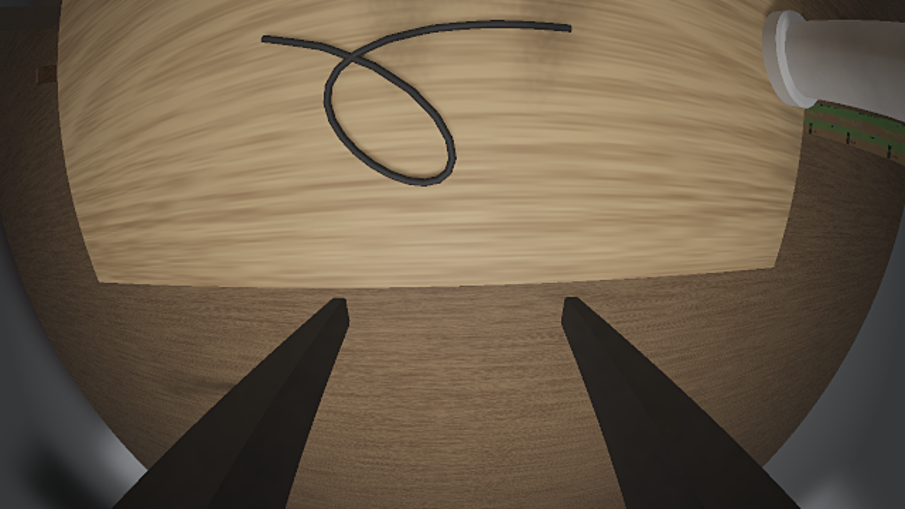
The gripper is lined up with the point at (451,6) once it moves 0.002m left and 0.132m up.
The gripper is lined up with the point at (751,48) once it moves 0.241m right and 0.152m up.
The gripper is lined up with the point at (89,159) once it moves 0.378m left and 0.077m up.
Along the tool axis, the point at (751,48) sits beyond the tool tip by 0.118m.
The distance between the camera and the point at (89,159) comes out to 0.183m.
